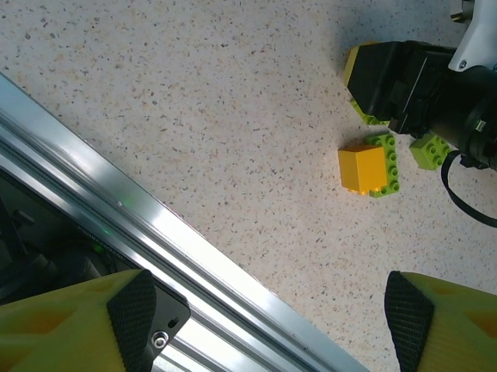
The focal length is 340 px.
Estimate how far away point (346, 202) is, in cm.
34.5
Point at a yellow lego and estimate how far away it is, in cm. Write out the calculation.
Pixel: (362, 161)
Edges: (360, 146), (366, 194)
Apparent size = √((366 - 360)² + (194 - 146)²) = 48 px
Physical size ≈ 4.5 cm
Depth = focal length · physical size / apparent size = 340 · 4.5 / 48 = 31.9 cm
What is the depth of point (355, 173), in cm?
31.4
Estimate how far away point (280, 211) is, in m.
0.32
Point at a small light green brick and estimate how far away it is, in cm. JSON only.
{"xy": [431, 150], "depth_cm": 35.1}
